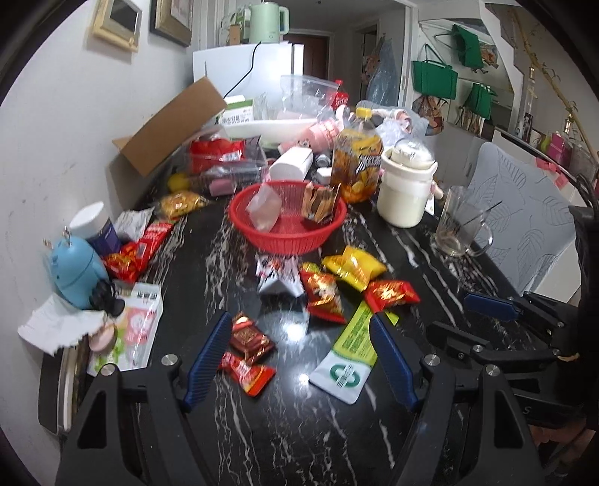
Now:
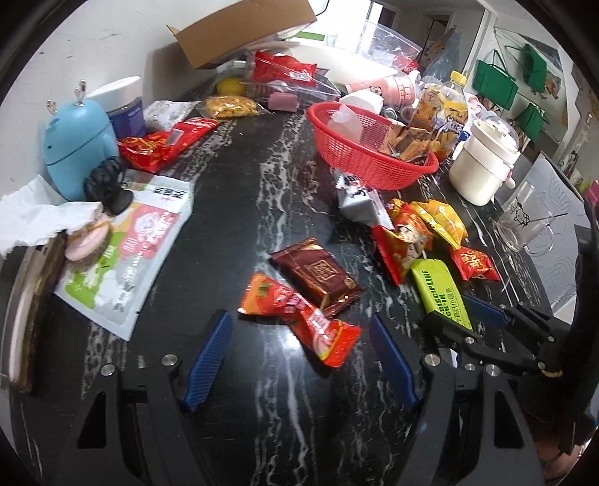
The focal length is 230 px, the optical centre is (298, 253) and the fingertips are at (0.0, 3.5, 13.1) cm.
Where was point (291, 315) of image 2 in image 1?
[226, 367]
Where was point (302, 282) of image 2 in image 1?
[233, 345]
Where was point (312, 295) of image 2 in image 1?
[239, 353]
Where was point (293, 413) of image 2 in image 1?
[237, 425]
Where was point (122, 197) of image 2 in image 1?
[117, 304]
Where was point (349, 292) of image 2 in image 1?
[263, 347]
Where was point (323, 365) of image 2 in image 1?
[249, 395]
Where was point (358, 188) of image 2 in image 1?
[270, 270]
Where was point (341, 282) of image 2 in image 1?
[258, 341]
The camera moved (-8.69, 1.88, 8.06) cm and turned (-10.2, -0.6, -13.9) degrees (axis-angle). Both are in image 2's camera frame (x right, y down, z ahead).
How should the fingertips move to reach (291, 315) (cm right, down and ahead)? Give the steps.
Match in image 1: (226, 367)
Lens distortion: too large to triangulate
Depth by eye: about 14.0 cm
Right of the camera = (x - centre x) * depth / focal length = (291 - 298) * 14.0 / 230 = -0.4 cm
Down from the camera = (y - centre y) * depth / focal length = (315 - 253) * 14.0 / 230 = 3.8 cm
Offset = (right, down, depth) - fingertips = (-0.4, 3.8, 14.0) - (0.0, 3.5, 13.1) = (-0.4, 0.3, 0.9) cm
Is that point where the fingertips would close? maybe
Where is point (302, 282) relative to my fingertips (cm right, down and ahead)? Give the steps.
Match in image 1: (233, 345)
Lens distortion: too large to triangulate
Depth by eye: about 15.7 cm
Right of the camera = (x - centre x) * depth / focal length = (302 - 298) * 15.7 / 230 = 0.3 cm
Down from the camera = (y - centre y) * depth / focal length = (282 - 253) * 15.7 / 230 = 2.0 cm
Offset = (right, down, depth) - fingertips = (0.3, 2.0, 15.7) - (0.0, 3.5, 13.1) = (0.3, -1.5, 2.6) cm
Is that point where the fingertips would close? no
